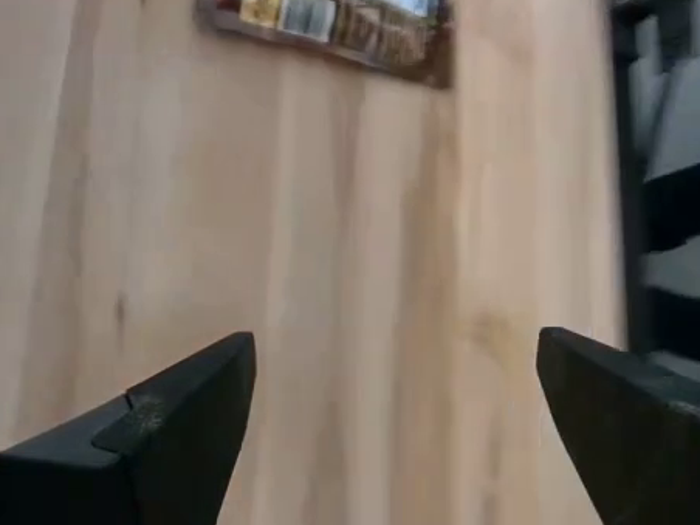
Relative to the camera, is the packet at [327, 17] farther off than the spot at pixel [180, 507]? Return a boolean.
true
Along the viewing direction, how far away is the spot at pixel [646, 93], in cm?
29 cm
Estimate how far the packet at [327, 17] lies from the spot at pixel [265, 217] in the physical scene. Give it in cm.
10 cm
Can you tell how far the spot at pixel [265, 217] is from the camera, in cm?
21 cm
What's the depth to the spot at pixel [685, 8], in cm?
26 cm
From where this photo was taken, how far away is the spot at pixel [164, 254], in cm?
20 cm
